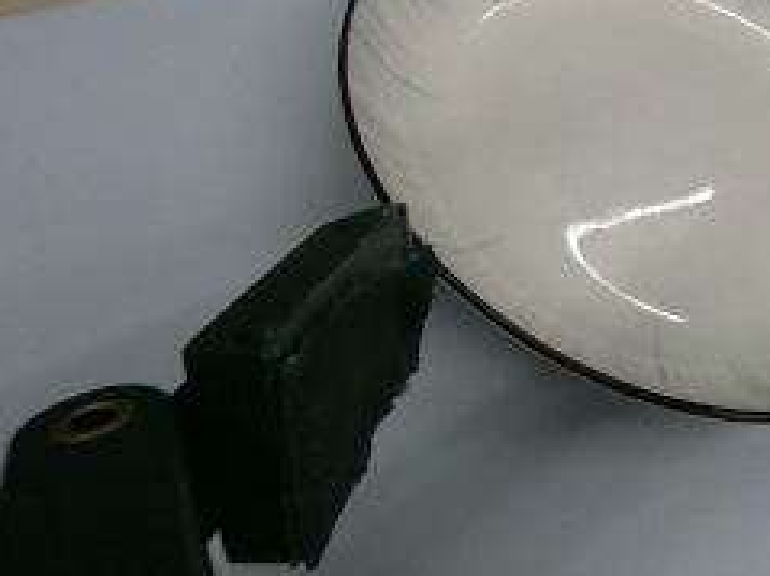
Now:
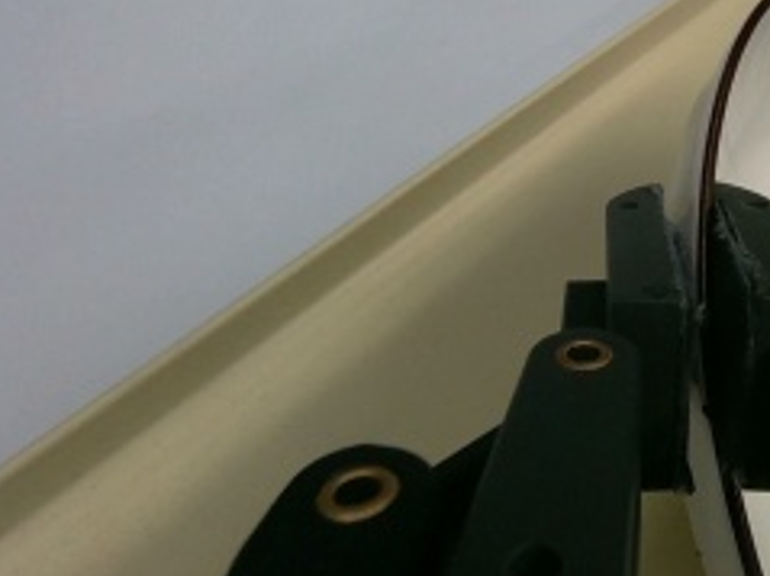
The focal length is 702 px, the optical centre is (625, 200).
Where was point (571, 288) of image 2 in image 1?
on the gripper
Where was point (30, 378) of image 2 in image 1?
out of view
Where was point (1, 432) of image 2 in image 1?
out of view
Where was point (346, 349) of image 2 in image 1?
out of view
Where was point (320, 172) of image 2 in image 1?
out of view
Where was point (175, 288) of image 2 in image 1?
out of view
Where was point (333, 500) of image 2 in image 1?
on the gripper
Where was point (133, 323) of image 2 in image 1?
out of view
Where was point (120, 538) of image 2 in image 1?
out of view
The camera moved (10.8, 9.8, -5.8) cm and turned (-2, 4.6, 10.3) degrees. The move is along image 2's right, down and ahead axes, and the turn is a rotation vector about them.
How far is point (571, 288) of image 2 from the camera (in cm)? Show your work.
In image 1: it moves with the camera, so can't triangulate
Estimated depth ≈ 9.5 cm
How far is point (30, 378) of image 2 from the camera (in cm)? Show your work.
In image 1: out of view, so can't triangulate
Estimated depth ≈ 15.8 cm
